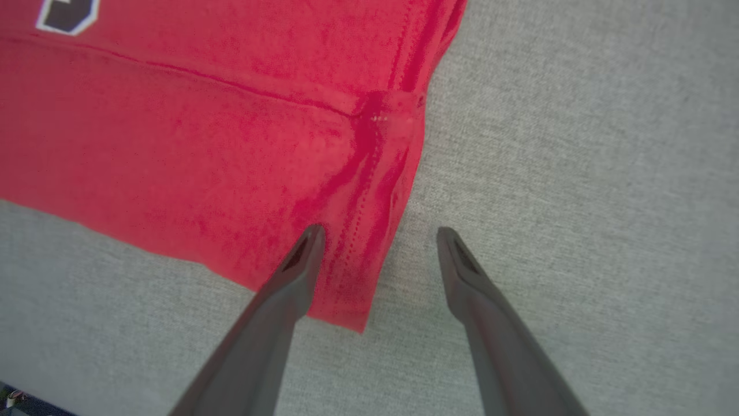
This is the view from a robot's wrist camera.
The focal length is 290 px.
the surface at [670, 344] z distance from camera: 12.2 centimetres
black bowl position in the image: Not found
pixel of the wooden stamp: Not in frame
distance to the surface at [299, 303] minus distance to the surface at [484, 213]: -3.6 centimetres
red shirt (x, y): [202, 145]
